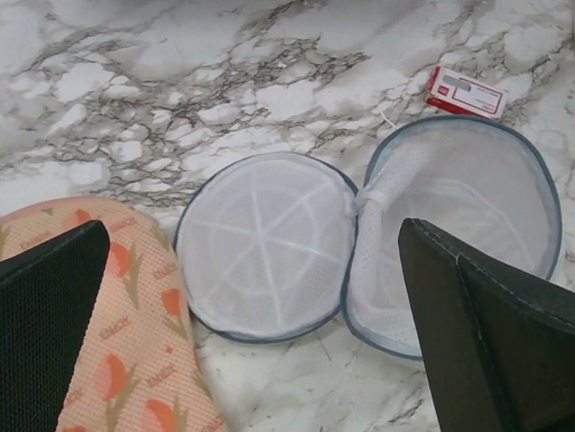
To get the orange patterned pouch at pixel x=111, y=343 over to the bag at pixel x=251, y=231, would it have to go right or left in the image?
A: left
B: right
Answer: B
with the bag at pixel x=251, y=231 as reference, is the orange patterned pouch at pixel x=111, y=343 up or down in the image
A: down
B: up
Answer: A
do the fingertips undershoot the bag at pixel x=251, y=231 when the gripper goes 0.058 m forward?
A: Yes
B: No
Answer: A
